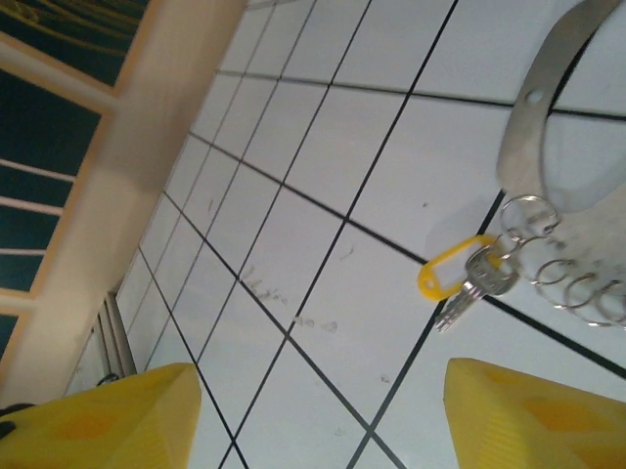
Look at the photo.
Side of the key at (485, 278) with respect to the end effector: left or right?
right

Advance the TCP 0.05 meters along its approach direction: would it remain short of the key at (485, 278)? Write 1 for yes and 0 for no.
1

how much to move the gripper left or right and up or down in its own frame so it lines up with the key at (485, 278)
right: 0.085 meters and down: 0.033 meters

